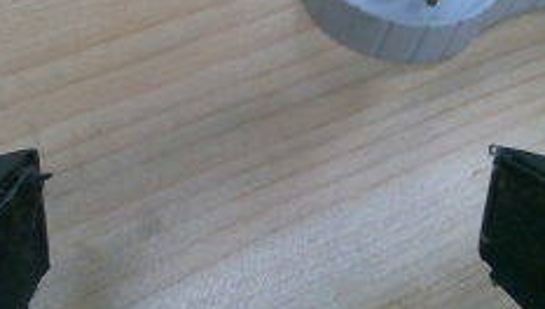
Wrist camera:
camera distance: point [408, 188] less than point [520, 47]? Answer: Yes
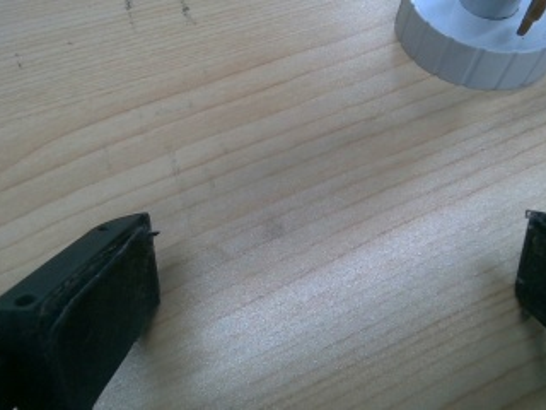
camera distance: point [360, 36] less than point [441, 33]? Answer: No
